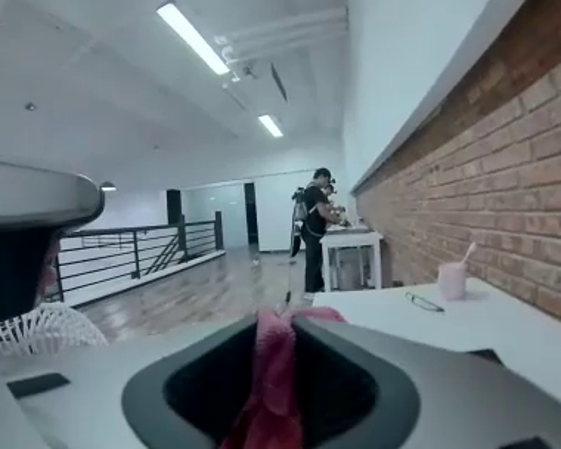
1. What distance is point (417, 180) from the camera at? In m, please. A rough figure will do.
1.2 m
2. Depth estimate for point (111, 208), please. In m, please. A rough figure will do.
3.4 m
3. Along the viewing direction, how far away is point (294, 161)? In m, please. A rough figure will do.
4.5 m
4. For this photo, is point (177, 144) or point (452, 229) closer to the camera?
point (452, 229)
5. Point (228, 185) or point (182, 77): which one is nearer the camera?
point (182, 77)
